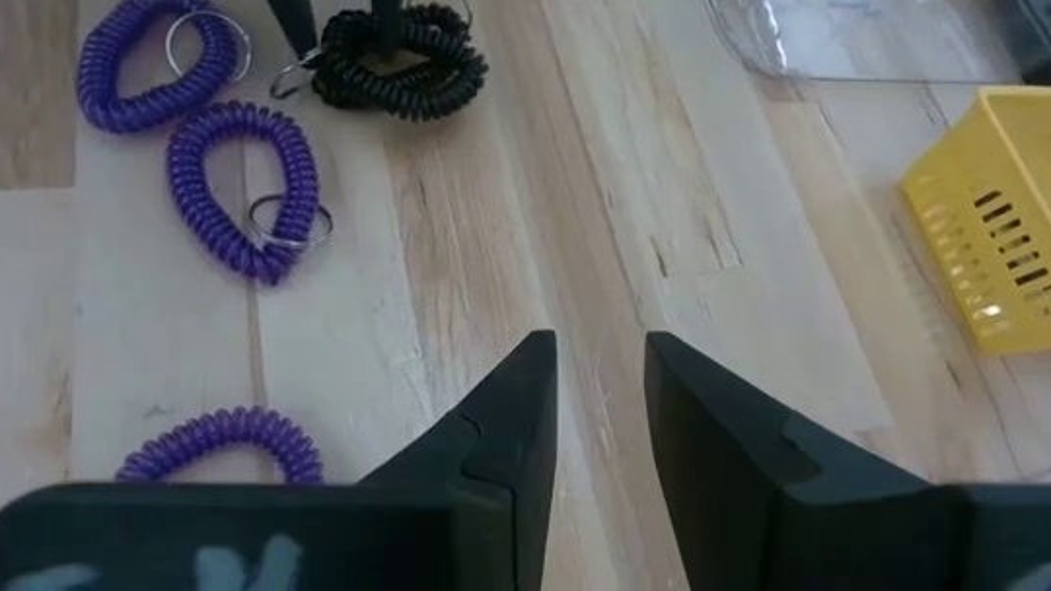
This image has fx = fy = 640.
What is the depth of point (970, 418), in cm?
25.7
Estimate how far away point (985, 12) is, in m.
0.41
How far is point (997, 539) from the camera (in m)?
0.04
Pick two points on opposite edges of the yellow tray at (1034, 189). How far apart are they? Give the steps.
Real size ≈ 11.3 cm
Opposite edges: (1031, 88), (1031, 350)
Size in pixels = 350 - 88 = 262 px
